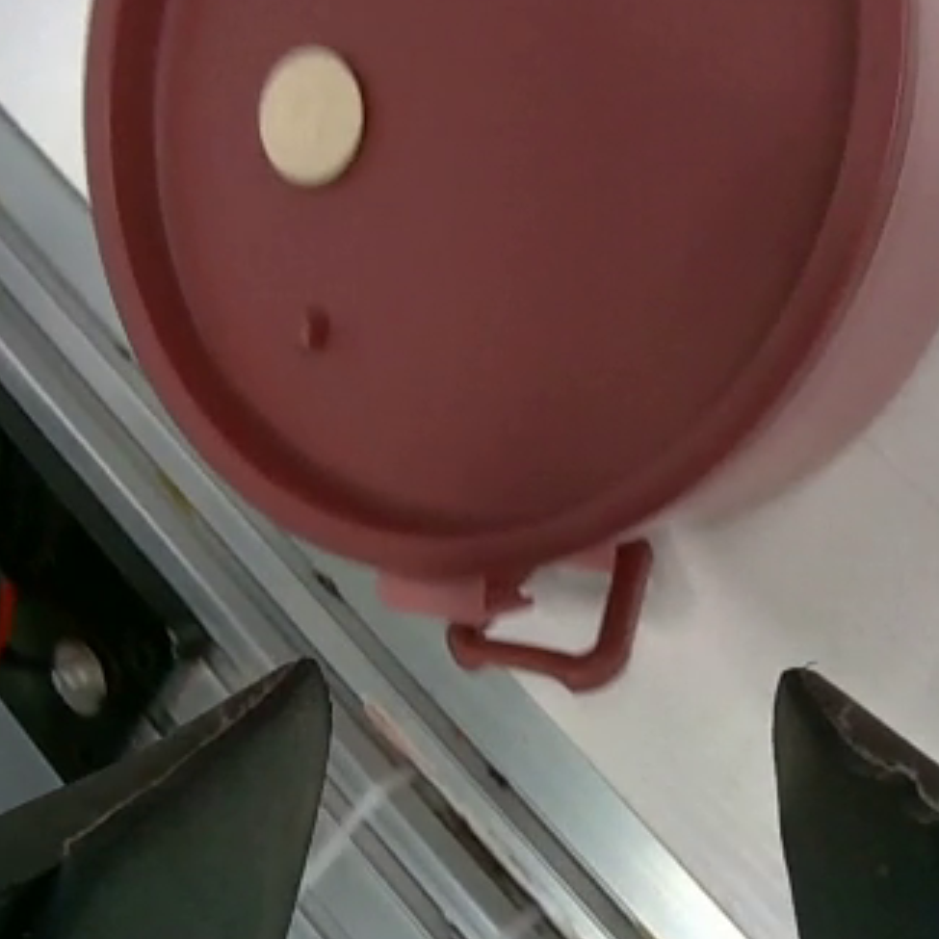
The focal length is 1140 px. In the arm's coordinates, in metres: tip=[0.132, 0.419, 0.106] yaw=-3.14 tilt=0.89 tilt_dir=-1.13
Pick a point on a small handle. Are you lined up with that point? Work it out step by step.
Small handle: pixel (590, 668)
Going straight down, the gripper lands at: (773, 613)
Error right in the picture ≈ -0.025 m
Error up in the picture ≈ -0.008 m
Picture right, in the arm's axes = (cos(yaw), sin(yaw)) = (cos(-3.14), sin(-3.14)) = (-1.000, -0.002)
Picture up, in the arm's axes = (-sin(yaw), cos(yaw)) = (0.002, -1.000)
Move = error right × picture right + error up × picture up = -0.025 × (-1.000, -0.002) + (-0.008) × (0.002, -1.000) = (0.025, 0.008) m
Goal = tip + move = (0.132, 0.419) + (0.025, 0.008) = (0.157, 0.427) m
Length of the move = √(0.025² + 0.008²) = 0.026 m
Lined up (within 0.02 m)? 0.026 ≥ 0.02, so no
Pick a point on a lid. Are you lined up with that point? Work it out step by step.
Lid: pixel (495, 163)
Going straight down, the gripper lands at: (773, 613)
Error right in the picture ≈ -0.025 m
Error up in the picture ≈ 0.077 m
Picture right, in the arm's axes = (cos(yaw), sin(yaw)) = (cos(-3.14), sin(-3.14)) = (-1.000, -0.002)
Picture up, in the arm's axes = (-sin(yaw), cos(yaw)) = (0.002, -1.000)
Move = error right × picture right + error up × picture up = -0.025 × (-1.000, -0.002) + 0.077 × (0.002, -1.000) = (0.025, -0.077) m
Goal = tip + move = (0.132, 0.419) + (0.025, -0.077) = (0.157, 0.342) m
Length of the move = √(0.025² + (-0.077)²) = 0.081 m
Lined up (within 0.02 m)? 0.081 ≥ 0.02, so no
